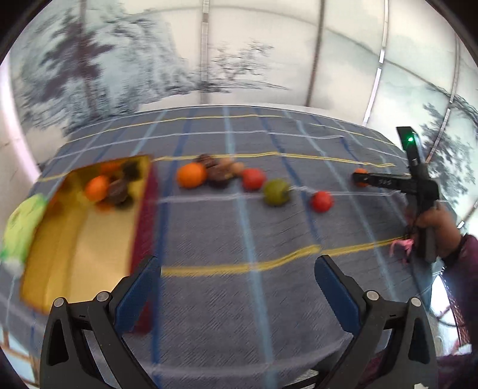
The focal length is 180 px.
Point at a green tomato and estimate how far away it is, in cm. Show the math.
Location: (276, 189)
Opposite edges: (276, 179), (276, 206)
Span in the image = 206 - 179 = 27 px
Actual span: about 3.6 cm
Depth = focal length * actual span / span in the image = 180 * 3.6 / 27 = 24.0 cm
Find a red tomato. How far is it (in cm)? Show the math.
Location: (253, 177)
Opposite edges: (242, 179), (265, 179)
Span in the image = 265 - 242 = 23 px
Actual span: about 3.4 cm
Depth = focal length * actual span / span in the image = 180 * 3.4 / 23 = 26.6 cm
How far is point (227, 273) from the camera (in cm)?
18.5
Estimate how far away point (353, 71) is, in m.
0.649
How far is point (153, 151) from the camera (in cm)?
34.5
